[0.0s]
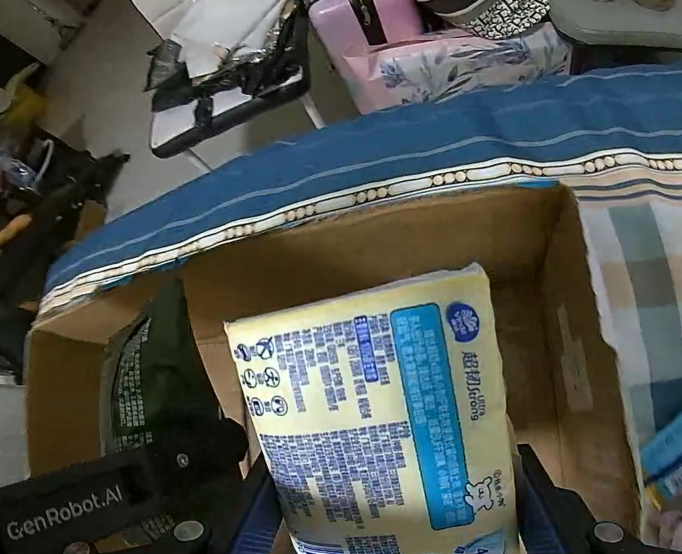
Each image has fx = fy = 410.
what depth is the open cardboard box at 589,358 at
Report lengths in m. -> about 0.130 metres
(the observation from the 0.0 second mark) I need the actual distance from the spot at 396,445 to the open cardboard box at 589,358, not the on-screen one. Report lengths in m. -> about 0.091 metres
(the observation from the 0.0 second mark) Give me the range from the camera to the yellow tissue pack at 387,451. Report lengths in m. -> about 0.088 metres
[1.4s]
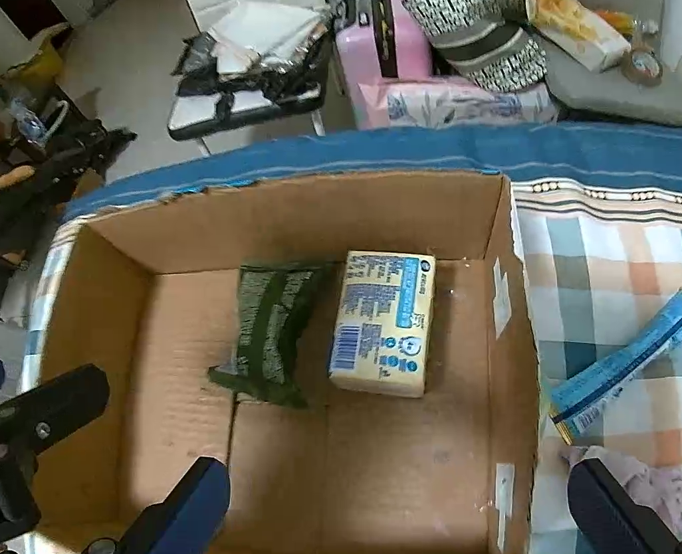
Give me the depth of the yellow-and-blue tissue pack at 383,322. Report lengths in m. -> about 0.257 metres
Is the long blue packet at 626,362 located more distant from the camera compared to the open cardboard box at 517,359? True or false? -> true
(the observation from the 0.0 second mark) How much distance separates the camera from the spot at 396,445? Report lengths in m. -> about 0.087 metres
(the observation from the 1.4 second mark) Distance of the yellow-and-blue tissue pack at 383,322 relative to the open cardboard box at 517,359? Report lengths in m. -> about 0.089 metres
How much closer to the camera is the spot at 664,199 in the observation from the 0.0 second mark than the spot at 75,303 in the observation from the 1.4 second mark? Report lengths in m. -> 0.088 metres
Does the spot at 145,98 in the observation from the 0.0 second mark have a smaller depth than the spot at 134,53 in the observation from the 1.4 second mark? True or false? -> true
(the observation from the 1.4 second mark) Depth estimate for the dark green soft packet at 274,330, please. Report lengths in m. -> about 0.275 metres
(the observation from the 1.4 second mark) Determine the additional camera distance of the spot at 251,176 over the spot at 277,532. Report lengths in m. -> about 0.140 metres
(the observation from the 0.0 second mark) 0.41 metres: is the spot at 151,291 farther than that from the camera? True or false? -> false
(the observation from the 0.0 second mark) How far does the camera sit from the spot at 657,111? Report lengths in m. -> about 0.218 metres
